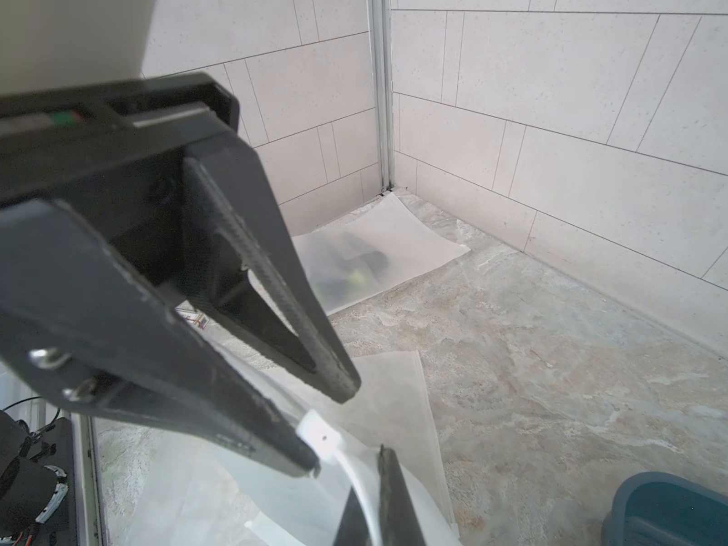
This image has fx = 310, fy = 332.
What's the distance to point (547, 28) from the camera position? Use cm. Roughly 43.1 centimetres.
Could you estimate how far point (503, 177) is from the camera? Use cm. Depth: 57.2 centimetres.
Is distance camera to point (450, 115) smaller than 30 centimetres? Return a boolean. false
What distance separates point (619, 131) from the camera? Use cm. 40.5 centimetres or so.
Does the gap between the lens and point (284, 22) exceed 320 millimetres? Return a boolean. true
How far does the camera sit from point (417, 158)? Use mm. 737 millimetres.
